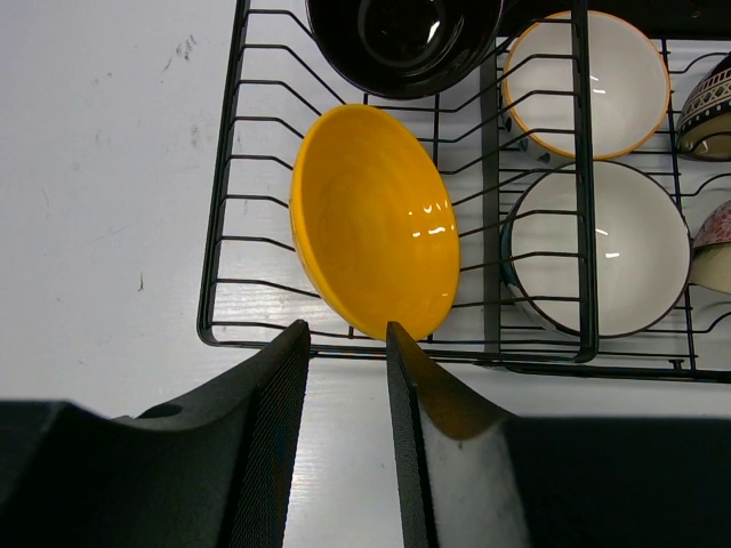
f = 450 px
How far across, left or right, is the black bowl seen at (x=396, y=48) from the jaws? -> Right: 25 mm.
Determine the axial distance between the fingertips and the yellow bowl seen at (x=371, y=216). -> 104 mm.
Give the lateral move that would center the gripper on the yellow bowl seen at (x=371, y=216). -> Right: 9 mm.
Looking at this photo, what's the depth of the black bowl seen at (x=396, y=48)? -> 298 mm.
